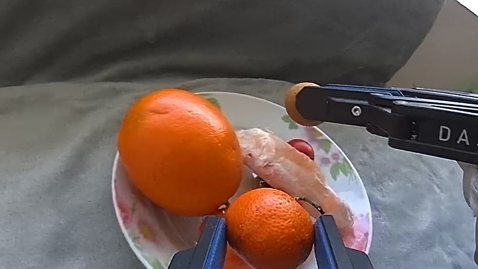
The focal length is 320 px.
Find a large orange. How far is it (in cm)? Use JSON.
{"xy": [180, 151], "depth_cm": 15.1}
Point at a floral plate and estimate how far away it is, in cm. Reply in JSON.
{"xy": [344, 171], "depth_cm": 24.9}
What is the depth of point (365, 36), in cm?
38.5
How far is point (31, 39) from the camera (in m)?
0.216
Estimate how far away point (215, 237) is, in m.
0.105
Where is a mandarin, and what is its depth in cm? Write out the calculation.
Position in the image: (270, 231)
Endpoints: (237, 197), (302, 262)
Size in pixels = sqrt((302 - 237)^2 + (262 - 197)^2) = 92 px
Physical size ≈ 3.5 cm
Distance = focal length * physical size / size in pixels = 320 * 3.5 / 92 = 12.2 cm
